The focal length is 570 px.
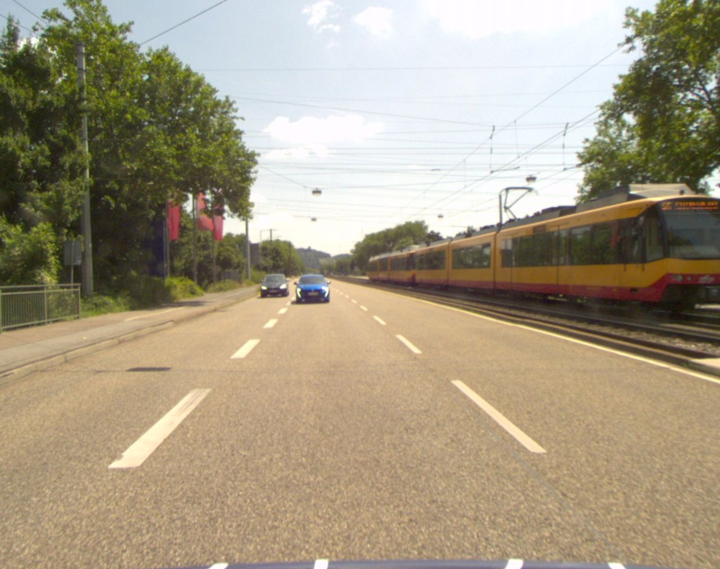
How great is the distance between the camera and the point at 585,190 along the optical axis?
41402 millimetres

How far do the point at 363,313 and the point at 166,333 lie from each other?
8063mm

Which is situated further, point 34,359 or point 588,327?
point 588,327

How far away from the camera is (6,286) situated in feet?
55.1

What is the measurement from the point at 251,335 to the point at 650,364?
971 centimetres

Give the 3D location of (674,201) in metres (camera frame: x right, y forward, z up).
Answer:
(7.88, 15.00, 2.10)

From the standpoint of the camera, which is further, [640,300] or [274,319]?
[274,319]

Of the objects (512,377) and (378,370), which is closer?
(512,377)

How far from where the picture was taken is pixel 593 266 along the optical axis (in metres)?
19.0

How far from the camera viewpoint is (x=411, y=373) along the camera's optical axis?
898cm

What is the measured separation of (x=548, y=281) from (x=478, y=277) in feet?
31.2

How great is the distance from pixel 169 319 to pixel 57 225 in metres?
5.30

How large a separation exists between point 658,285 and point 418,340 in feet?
22.7

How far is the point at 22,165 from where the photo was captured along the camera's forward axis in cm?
1876

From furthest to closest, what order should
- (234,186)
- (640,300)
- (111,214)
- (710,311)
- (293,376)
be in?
(234,186) → (111,214) → (640,300) → (710,311) → (293,376)

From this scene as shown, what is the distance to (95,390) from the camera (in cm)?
825

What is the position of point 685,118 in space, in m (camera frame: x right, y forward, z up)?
(18.26, 33.65, 9.38)

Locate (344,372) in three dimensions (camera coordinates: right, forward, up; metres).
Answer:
(-0.29, 9.31, -1.41)

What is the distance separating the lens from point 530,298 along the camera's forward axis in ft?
84.4

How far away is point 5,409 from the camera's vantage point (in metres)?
7.18

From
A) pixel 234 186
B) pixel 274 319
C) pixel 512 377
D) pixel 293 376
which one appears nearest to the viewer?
pixel 512 377

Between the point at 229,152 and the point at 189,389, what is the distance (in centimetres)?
2346

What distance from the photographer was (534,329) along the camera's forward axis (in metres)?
14.3
